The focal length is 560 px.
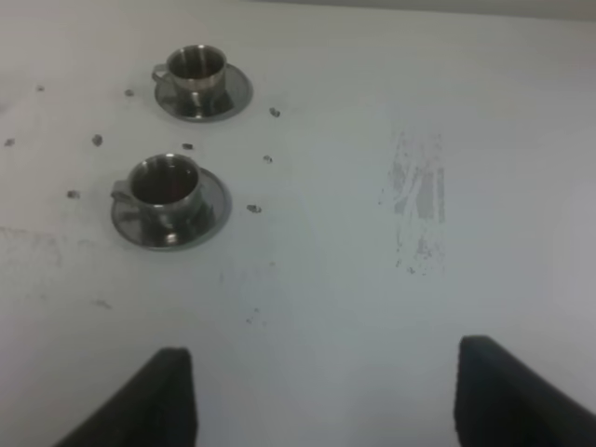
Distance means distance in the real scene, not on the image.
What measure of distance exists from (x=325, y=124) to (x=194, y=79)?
0.132 m

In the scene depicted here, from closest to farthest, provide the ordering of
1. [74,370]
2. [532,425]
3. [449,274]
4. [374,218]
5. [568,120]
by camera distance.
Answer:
1. [532,425]
2. [74,370]
3. [449,274]
4. [374,218]
5. [568,120]

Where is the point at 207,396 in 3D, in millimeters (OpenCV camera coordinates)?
(-59, 112, 373)

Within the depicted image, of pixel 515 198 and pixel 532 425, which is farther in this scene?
pixel 515 198

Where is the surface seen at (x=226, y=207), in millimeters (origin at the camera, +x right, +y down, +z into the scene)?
(-60, -17, 480)

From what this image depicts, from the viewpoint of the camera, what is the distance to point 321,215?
475 mm

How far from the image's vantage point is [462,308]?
415 mm

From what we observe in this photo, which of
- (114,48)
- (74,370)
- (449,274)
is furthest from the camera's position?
(114,48)

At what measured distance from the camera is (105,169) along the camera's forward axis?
51.2 cm

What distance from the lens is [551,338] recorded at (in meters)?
0.399

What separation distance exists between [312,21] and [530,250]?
0.386m

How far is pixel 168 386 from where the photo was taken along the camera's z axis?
100 millimetres

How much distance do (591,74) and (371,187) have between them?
0.295m

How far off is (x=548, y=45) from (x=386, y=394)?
467mm

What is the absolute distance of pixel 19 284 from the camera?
43.2 centimetres

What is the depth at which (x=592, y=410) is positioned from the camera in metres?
0.365

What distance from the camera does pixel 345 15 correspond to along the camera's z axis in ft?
2.242

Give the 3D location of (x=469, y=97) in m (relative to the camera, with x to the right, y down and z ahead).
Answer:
(0.177, -0.133, 0.577)

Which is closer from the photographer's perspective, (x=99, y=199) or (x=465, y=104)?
(x=99, y=199)

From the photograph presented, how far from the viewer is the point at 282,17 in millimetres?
683

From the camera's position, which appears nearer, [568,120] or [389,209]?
[389,209]

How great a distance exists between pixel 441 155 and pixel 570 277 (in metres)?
0.156

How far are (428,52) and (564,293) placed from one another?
32.4 centimetres
